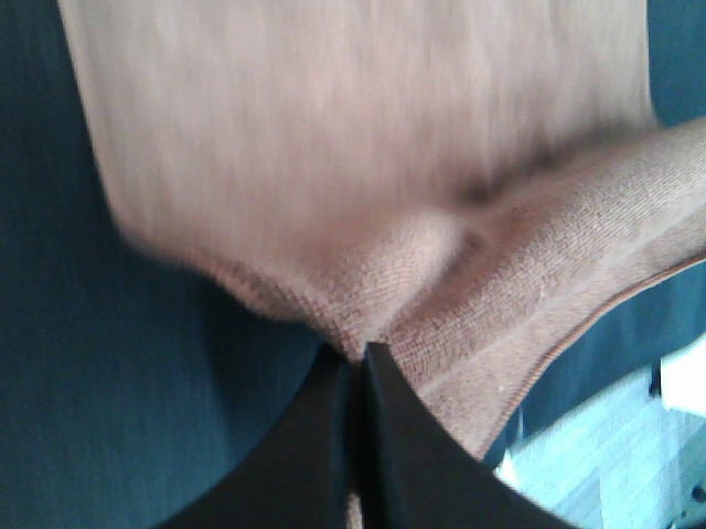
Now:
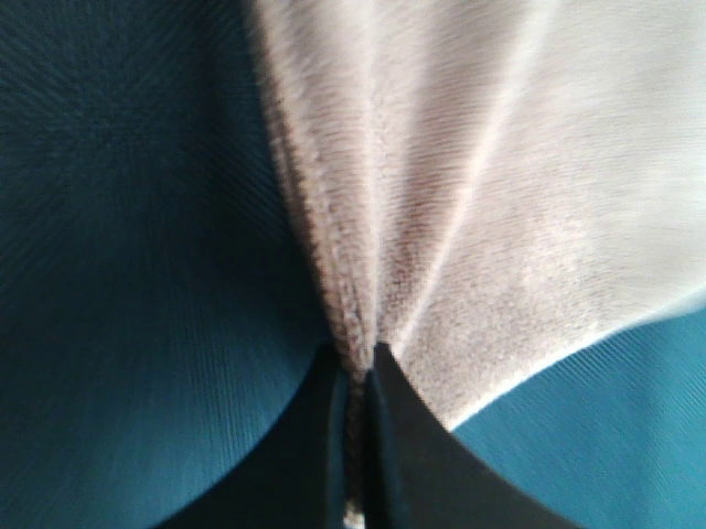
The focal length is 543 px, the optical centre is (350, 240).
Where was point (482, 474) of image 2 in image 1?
on the gripper
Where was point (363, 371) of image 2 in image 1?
on the gripper
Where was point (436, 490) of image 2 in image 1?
on the gripper
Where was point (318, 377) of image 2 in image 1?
on the gripper
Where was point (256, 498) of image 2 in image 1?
on the gripper
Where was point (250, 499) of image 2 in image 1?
on the gripper
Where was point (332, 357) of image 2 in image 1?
on the gripper
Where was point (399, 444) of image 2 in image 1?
on the gripper
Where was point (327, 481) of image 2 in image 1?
on the gripper
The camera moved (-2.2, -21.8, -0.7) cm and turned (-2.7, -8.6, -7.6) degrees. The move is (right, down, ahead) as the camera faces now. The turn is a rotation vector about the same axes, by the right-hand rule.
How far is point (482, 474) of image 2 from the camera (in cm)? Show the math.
Match in image 1: it moves with the camera, so can't triangulate
Depth ~ 7.1 cm
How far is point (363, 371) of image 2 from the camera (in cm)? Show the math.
Match in image 1: it moves with the camera, so can't triangulate
Depth ~ 10.3 cm
